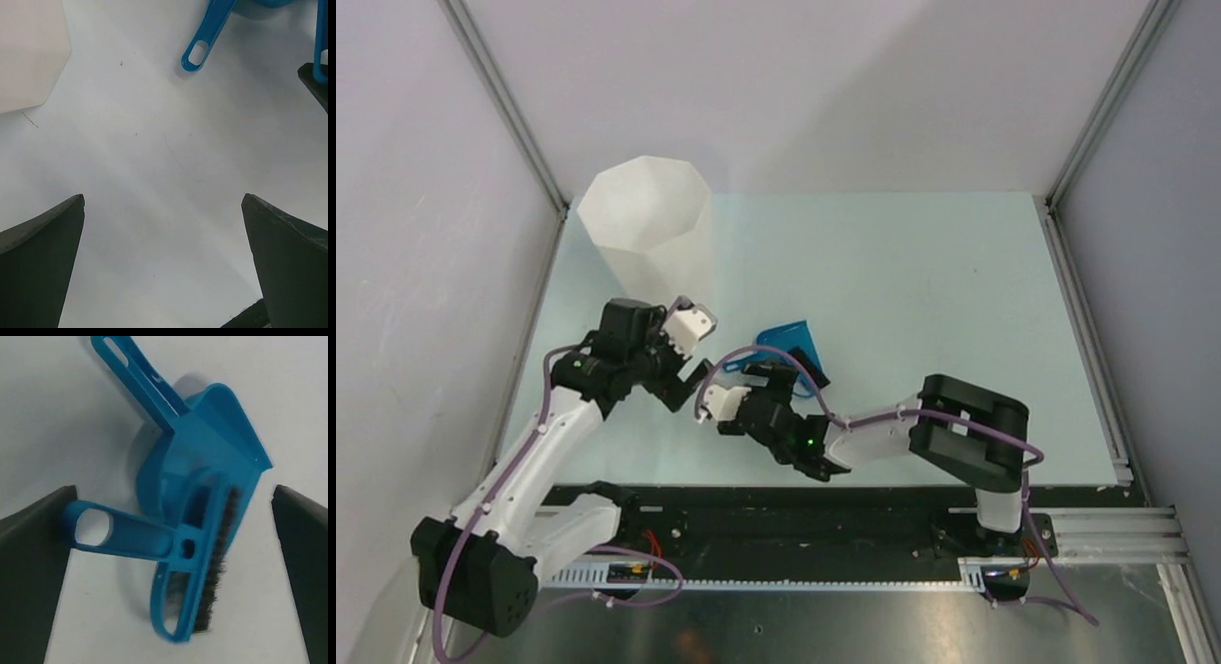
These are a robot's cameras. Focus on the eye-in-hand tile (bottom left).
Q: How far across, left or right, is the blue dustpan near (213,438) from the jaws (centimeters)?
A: right 2.8 cm
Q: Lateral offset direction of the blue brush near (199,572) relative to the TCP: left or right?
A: right
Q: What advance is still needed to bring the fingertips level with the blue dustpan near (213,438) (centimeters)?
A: 9.2 cm
